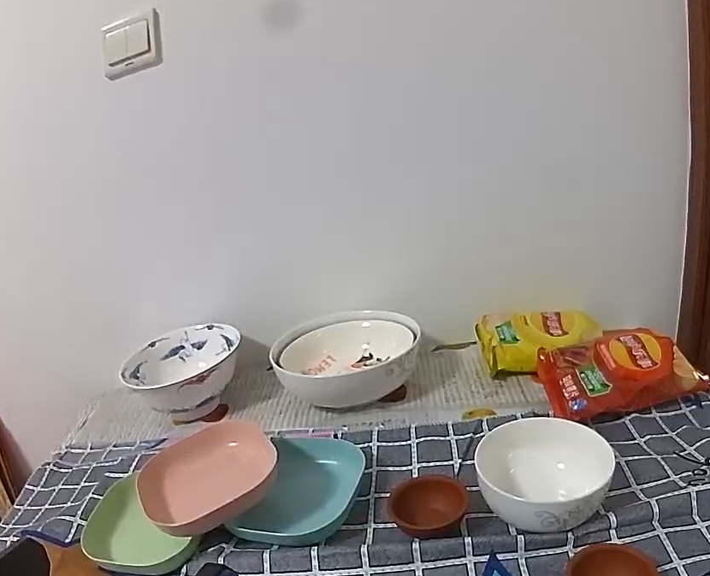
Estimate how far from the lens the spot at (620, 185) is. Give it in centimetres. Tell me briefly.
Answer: Estimated at 69.7 centimetres.
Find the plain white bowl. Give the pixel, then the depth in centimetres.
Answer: (545, 473), 43.9 centimetres
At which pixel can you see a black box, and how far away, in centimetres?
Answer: I can't answer that: there isn't a black box in the photo.
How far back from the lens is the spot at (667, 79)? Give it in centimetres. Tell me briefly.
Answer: The spot at (667, 79) sits about 63.9 centimetres away.
